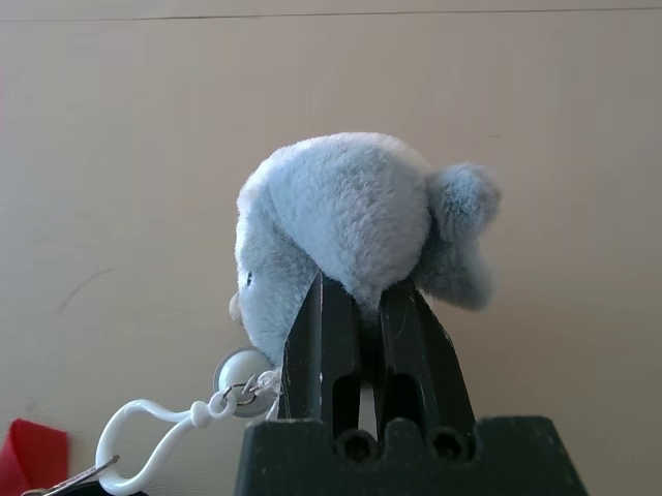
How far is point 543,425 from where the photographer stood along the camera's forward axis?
6.3 cm

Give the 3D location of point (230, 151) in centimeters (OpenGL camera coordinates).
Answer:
(-5.3, 5.4, -22.8)

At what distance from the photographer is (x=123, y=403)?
0.15 m

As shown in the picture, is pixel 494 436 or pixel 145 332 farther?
pixel 145 332

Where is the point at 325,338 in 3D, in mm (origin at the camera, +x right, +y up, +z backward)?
(0, -19, -85)

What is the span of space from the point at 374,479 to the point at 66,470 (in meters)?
0.14

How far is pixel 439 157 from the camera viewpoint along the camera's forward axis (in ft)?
0.68

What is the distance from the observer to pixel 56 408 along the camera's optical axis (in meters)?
0.15

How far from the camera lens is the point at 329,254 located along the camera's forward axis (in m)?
0.10

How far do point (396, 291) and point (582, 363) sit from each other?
8.9 centimetres

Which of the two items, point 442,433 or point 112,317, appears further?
point 112,317

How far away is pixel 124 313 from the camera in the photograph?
6.88 inches

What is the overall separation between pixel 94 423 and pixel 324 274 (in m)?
0.11

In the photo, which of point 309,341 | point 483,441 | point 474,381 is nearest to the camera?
point 483,441

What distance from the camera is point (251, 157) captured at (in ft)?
0.73

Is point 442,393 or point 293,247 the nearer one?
point 442,393

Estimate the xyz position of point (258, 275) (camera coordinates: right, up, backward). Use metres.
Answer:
(-0.019, -0.007, -0.112)

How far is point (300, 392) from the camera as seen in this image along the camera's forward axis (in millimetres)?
77

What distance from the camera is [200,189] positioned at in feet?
0.70

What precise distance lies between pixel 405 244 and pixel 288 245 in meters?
0.03

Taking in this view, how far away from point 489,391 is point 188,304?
122mm

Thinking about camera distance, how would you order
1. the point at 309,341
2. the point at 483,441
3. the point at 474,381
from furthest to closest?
the point at 474,381 → the point at 309,341 → the point at 483,441
